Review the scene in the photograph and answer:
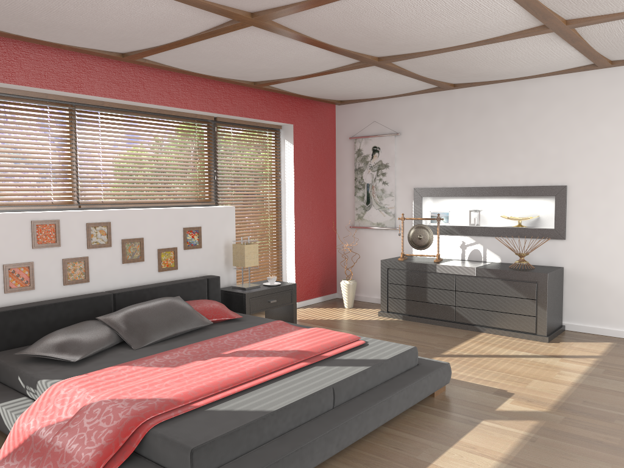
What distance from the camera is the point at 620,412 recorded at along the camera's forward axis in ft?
10.5

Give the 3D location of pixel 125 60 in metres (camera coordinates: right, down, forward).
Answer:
(-1.44, -1.35, 4.19)

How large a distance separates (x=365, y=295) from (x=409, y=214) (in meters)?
1.17

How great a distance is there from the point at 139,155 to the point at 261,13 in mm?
2181

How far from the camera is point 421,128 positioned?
5.97 meters

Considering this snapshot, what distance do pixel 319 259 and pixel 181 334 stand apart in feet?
9.62

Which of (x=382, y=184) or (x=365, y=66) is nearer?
(x=365, y=66)

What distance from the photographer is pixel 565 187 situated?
5058 millimetres

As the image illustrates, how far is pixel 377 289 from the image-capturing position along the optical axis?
647cm

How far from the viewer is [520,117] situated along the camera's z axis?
17.4 ft

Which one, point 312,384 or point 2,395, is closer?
point 312,384

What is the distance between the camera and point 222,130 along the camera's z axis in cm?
556

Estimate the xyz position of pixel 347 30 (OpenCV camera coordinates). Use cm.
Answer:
(22, -129, 341)

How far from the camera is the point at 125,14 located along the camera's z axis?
10.0 feet

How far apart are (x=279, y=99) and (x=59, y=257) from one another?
2939 mm

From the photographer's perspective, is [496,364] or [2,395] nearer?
[2,395]

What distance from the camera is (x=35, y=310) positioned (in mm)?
3698

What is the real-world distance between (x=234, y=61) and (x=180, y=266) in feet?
6.11

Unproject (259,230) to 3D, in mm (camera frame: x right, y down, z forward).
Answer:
(-587, -44, 6018)

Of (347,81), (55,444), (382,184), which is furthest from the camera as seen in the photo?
(382,184)

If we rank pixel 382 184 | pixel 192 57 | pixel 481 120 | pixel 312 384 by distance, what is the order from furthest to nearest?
pixel 382 184 → pixel 481 120 → pixel 192 57 → pixel 312 384

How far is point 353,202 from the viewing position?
6.62 meters

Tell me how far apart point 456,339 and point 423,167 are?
2.03 metres
